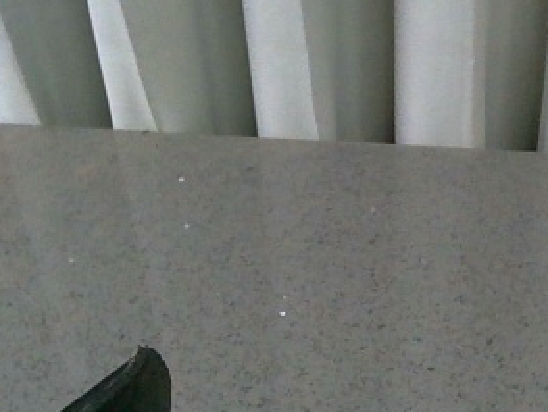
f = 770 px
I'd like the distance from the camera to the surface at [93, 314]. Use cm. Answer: Approx. 51.3 cm.
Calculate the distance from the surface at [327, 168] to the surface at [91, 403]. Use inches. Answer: Approx. 23.2 in.
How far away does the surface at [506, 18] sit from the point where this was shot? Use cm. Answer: Approx. 62.8 cm.
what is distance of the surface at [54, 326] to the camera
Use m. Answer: Approx. 0.504 m.
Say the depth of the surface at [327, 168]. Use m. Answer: Approx. 0.673 m.
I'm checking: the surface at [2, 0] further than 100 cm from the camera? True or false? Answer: False.
